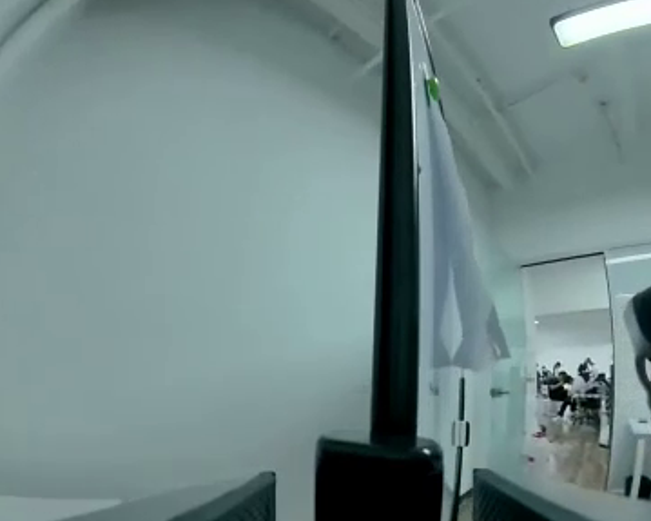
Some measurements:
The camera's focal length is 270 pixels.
Q: Give me the range from the camera to the point at (229,282). (Unit: meters) Round it.
A: 1.0
Q: How far is the point at (307,209) from where the picture was taken, in meters? Round it.
A: 1.4
Q: Work out which of the point at (287,98) and the point at (334,98) is closer to the camera.
A: point at (287,98)
Q: What's the camera depth reading for the point at (243,238), in meters? Round it.
A: 1.1
Q: What's nearer the camera in this picture, the point at (343,104) or the point at (310,220)?
A: point at (310,220)
Q: Taking depth into account, what's the distance between the point at (343,104) and the point at (243,238), in meters? Round it.
A: 1.3
